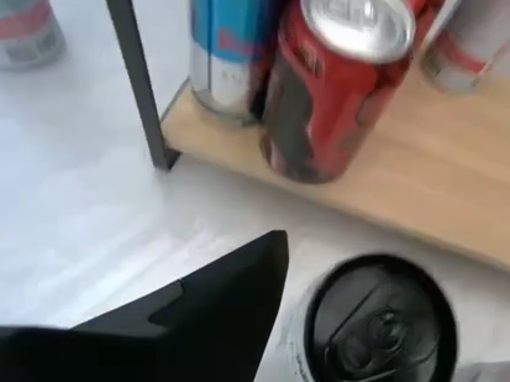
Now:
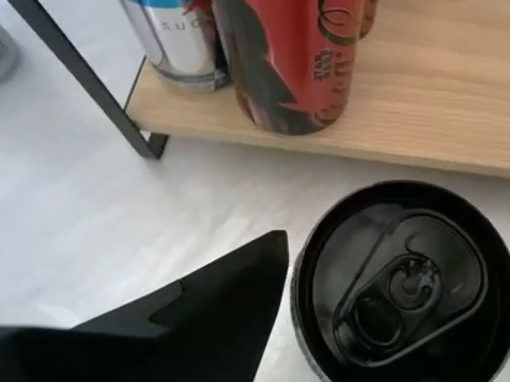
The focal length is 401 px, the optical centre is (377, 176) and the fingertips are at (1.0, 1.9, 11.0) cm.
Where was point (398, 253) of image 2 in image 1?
[381, 306]
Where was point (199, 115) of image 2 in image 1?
[221, 145]
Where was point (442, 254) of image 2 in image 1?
[411, 314]
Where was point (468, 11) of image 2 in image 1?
[462, 108]
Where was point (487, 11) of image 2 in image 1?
[477, 111]
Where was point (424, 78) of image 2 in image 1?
[414, 155]
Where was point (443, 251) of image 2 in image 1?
[413, 312]
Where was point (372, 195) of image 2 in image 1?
[370, 259]
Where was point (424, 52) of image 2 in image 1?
[419, 133]
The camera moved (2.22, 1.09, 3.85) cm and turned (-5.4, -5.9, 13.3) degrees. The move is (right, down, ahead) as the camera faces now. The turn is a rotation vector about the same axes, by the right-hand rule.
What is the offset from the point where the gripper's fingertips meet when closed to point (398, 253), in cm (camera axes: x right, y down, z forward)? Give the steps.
Match in image 1: (381, 306)
Lens distortion: small
Corrected for the turn = (381, 306) rotated by (5.4, 5.9, -13.3) degrees = (447, 258)
Parallax in x = 447 - 398 = 49 px
Pixels from centre = 447 - 377 = 70 px
Depth = (focal length × move right - pixels from centre × move ahead) / parallax = (401 × 2.22 - 70 × 3.85) / 49 = (890.22 - 269.5) / 49 = 620.72 / 49 = 12.7 cm
Right of the camera = (x - centre x) × depth / focal length = (398 - 377) × 12.7 / 401 = 0.7 cm
Down from the camera = (y - centre y) × depth / focal length = (253 - 176) × 12.7 / 401 = 2.4 cm
From the fingertips = (right, down, depth) - fingertips = (0.7, 2.4, 12.7) - (1.0, 1.9, 11.0) = (-0.3, 0.5, 1.7) cm
If I closed now, would that point be between the fingertips? maybe
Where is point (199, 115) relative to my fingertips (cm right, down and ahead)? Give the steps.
Match in image 1: (221, 145)
Lens distortion: small
Corrected for the turn = (221, 145) rotated by (5.4, 5.9, -13.3) degrees = (258, 140)
Parallax in x = 258 - 199 = 59 px
Pixels from centre = 258 - 377 = -119 px
Depth = (focal length × move right - pixels from centre × move ahead) / parallax = (401 × 2.22 - (-119) × 3.85) / 59 = (890.22 - (-458.15)) / 59 = 1348.37 / 59 = 22.9 cm
Right of the camera = (x - centre x) × depth / focal length = (199 - 377) × 22.9 / 401 = -10.2 cm
Down from the camera = (y - centre y) × depth / focal length = (115 - 176) × 22.9 / 401 = -3.5 cm
From the fingertips = (right, down, depth) - fingertips = (-10.2, -3.5, 22.9) - (1.0, 1.9, 11.0) = (-11.2, -5.4, 11.9) cm
If I closed now, would that point be between the fingertips? no
